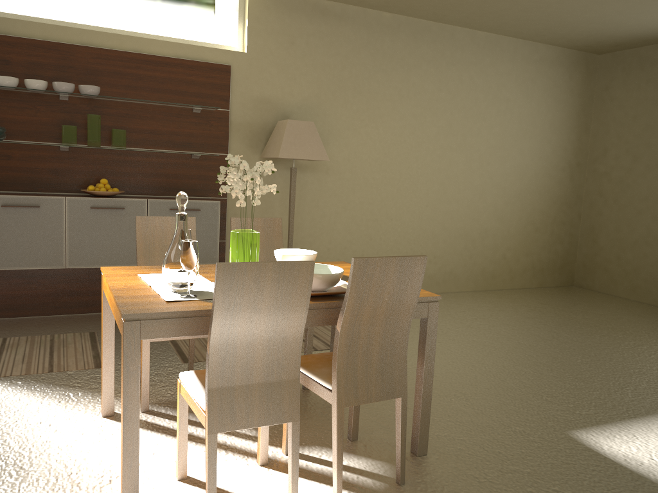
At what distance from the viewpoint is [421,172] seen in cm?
631

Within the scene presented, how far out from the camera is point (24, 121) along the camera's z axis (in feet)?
14.9

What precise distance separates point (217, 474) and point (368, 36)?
4.64 metres

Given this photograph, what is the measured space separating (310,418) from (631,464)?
1.62 m

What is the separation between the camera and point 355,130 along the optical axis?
5.89 m

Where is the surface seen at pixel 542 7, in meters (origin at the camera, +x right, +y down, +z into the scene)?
(2.03, -2.27, 5.41)

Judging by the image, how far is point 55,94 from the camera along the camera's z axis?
456cm

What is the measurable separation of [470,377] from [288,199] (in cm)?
262

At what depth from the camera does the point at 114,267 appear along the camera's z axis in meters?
2.94

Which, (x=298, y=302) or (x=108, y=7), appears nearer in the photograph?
(x=298, y=302)

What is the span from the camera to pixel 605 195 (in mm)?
7170

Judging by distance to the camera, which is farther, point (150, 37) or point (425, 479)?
point (150, 37)

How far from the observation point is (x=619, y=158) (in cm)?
699

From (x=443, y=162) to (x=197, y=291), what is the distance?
14.9ft

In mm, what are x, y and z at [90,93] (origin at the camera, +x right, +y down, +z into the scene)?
(-1903, -1222, 4542)

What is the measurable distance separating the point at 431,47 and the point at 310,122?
1900 mm

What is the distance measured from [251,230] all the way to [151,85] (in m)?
2.80

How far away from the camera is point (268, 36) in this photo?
535cm

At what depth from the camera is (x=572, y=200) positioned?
291 inches

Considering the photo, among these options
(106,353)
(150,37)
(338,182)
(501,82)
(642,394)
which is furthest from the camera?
(501,82)

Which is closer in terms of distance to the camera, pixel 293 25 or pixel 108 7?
pixel 108 7

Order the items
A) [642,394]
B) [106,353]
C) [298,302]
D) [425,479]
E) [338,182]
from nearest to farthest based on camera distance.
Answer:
[298,302]
[425,479]
[106,353]
[642,394]
[338,182]

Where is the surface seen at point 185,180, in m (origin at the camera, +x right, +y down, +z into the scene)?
(-1.30, -0.60, 5.16)
